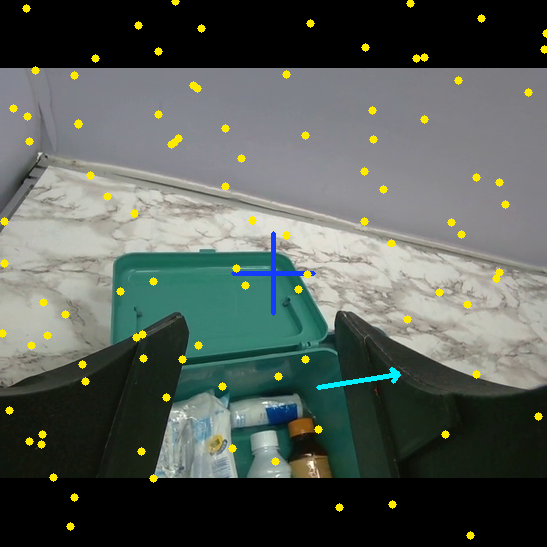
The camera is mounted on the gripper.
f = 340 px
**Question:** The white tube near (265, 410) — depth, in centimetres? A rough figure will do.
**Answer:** 37

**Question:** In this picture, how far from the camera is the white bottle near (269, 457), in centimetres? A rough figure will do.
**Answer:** 34

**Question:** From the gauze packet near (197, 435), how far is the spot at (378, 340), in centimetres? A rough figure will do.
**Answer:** 25

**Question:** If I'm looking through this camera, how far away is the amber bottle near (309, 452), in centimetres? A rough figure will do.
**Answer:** 35

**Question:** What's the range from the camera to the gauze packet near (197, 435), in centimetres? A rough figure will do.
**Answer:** 30

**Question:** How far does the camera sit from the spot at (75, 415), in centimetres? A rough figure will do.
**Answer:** 7

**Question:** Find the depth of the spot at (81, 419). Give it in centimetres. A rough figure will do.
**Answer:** 7

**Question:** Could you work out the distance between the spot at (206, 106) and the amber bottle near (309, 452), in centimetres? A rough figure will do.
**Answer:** 50

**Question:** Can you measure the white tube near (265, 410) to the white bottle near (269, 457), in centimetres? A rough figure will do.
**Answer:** 5

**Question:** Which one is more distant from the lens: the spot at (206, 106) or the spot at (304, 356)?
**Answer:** spot at (206, 106)

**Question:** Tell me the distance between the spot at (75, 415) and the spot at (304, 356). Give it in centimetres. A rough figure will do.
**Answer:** 28

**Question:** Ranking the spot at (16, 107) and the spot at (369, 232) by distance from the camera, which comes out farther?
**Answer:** spot at (369, 232)

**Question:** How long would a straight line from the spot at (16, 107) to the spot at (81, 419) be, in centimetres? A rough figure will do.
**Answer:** 59

